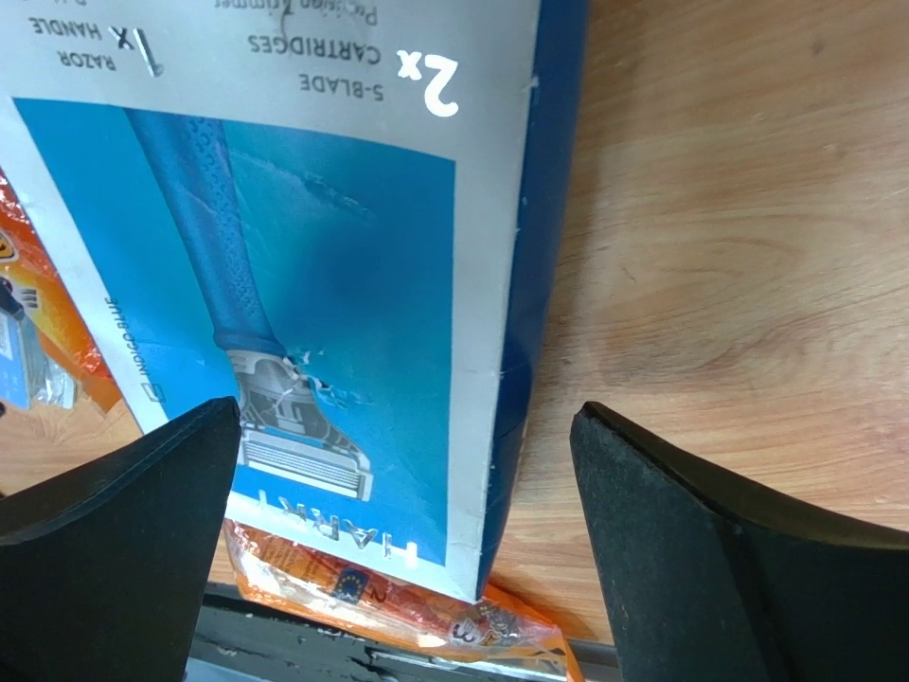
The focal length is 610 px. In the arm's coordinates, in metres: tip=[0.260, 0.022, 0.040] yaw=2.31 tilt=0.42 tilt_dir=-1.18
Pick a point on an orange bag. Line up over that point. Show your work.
Orange bag: pixel (294, 579)
Going straight down, the gripper lands at: (400, 409)
Error right in the picture ≈ -0.051 m
Error up in the picture ≈ -0.133 m
Picture right, in the arm's axes = (cos(yaw), sin(yaw)) = (cos(2.31), sin(2.31)) = (-0.674, 0.739)
Picture up, in the arm's axes = (-sin(yaw), cos(yaw)) = (-0.739, -0.674)
Move = error right × picture right + error up × picture up = -0.051 × (-0.674, 0.739) + (-0.133) × (-0.739, -0.674) = (0.133, 0.052) m
Goal = tip + move = (0.260, 0.022) + (0.133, 0.052) = (0.393, 0.074) m
Length of the move = √(0.133² + 0.052²) = 0.143 m
Lined up before the move (within 0.02 m)? 0.143 ≥ 0.02, so no
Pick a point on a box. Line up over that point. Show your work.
Box: pixel (282, 159)
Going straight down, the gripper lands at: (400, 409)
Error right in the picture ≈ -0.017 m
Error up in the picture ≈ 0.066 m
Picture right, in the arm's axes = (cos(yaw), sin(yaw)) = (cos(2.31), sin(2.31)) = (-0.674, 0.739)
Picture up, in the arm's axes = (-sin(yaw), cos(yaw)) = (-0.739, -0.674)
Move = error right × picture right + error up × picture up = -0.017 × (-0.674, 0.739) + 0.066 × (-0.739, -0.674) = (-0.037, -0.057) m
Goal = tip + move = (0.260, 0.022) + (-0.037, -0.057) = (0.223, -0.035) m
Length of the move = √((-0.037)² + (-0.057)²) = 0.068 m
Lined up before the move (within 0.02 m)? 0.068 ≥ 0.02, so no
